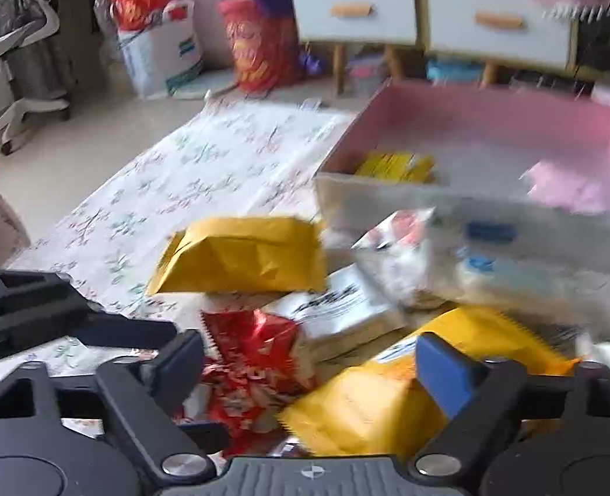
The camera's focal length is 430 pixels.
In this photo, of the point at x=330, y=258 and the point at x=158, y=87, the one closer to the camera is the point at x=330, y=258.
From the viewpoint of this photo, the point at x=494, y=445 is 6 centimeters away.
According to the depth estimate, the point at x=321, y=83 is 137 centimeters from the camera.
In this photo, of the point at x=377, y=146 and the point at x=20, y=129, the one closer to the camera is the point at x=377, y=146.
